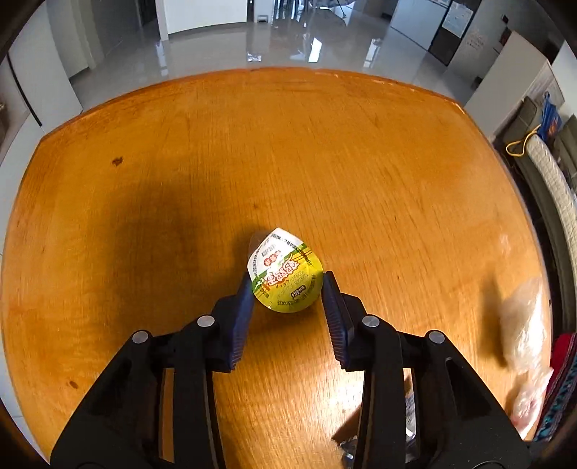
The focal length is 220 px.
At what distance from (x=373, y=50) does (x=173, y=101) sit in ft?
0.92

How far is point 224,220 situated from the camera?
0.13m

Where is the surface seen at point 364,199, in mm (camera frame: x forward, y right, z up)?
(153, 54, 24)

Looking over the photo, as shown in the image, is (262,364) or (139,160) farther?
(139,160)

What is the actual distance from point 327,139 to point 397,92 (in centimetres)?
17.3

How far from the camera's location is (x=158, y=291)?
0.11 metres

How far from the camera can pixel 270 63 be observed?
0.723 feet

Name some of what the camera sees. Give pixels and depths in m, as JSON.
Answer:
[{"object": "small sealed cup", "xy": [285, 271], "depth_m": 0.109}]

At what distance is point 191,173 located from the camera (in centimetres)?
14.5

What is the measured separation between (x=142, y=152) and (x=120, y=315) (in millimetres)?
130

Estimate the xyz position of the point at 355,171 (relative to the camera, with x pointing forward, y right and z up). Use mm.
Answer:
(162, 51, 47)

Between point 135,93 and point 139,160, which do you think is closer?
point 139,160

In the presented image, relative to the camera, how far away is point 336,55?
227mm

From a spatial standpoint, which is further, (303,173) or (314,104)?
(314,104)

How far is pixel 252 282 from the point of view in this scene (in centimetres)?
10.6

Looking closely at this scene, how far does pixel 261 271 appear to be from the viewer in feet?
0.35

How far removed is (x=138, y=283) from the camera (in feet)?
0.36

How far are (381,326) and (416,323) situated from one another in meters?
0.07
